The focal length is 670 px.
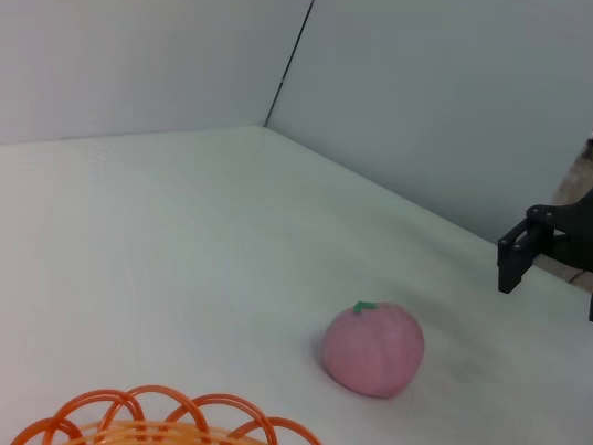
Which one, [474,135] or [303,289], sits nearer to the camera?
[303,289]

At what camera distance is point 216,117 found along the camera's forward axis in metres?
0.825

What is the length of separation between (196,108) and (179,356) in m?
0.448

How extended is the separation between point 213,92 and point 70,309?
1.505 ft

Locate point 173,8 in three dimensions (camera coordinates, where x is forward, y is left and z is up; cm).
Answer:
(65.5, 11.8, 20.7)

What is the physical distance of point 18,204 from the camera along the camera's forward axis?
18.36 inches

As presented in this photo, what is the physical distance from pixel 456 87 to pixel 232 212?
1.268 ft

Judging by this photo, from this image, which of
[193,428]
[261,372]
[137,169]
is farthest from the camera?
[137,169]

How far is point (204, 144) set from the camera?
2.474 ft

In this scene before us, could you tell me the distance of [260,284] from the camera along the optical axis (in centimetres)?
49.3

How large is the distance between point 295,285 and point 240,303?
6.8 cm

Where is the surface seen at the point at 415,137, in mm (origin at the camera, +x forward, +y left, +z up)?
(874, -154, 110)

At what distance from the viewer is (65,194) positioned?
1.666ft

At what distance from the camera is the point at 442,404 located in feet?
1.433

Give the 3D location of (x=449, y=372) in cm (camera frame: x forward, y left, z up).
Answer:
(47.8, -10.9, -10.7)

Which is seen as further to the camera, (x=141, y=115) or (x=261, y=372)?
(x=141, y=115)

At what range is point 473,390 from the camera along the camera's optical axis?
469 mm

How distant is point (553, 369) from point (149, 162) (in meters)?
0.397

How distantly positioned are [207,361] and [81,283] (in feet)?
0.306

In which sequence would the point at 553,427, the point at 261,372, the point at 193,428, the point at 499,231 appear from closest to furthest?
the point at 193,428, the point at 261,372, the point at 553,427, the point at 499,231

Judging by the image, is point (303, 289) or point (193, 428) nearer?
point (193, 428)

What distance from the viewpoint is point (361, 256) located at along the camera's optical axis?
0.616m

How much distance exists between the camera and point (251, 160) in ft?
2.504
